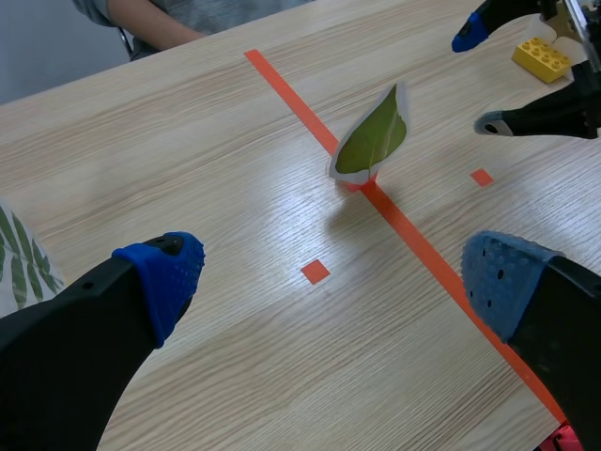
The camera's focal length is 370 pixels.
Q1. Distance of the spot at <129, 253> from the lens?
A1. 3.5 in

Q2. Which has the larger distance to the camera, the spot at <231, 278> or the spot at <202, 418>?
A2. The spot at <231, 278>

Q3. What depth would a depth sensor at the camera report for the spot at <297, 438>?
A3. 10.9 in

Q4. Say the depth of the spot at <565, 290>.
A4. 3.0 in

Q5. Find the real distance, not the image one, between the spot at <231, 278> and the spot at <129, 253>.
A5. 10.0 in

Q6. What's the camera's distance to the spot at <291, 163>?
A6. 15.8 in

